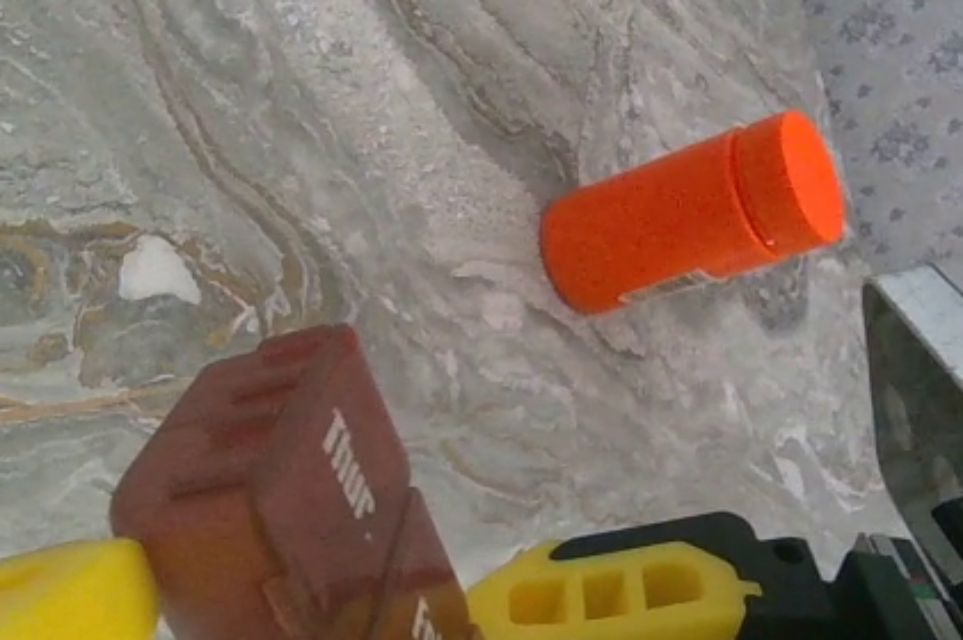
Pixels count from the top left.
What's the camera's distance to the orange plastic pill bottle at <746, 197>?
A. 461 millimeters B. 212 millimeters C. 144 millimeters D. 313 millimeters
D
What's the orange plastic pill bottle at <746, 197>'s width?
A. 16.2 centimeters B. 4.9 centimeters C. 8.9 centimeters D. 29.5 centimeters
B
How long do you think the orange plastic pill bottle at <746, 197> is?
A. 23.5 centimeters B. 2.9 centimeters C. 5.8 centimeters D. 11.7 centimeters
D
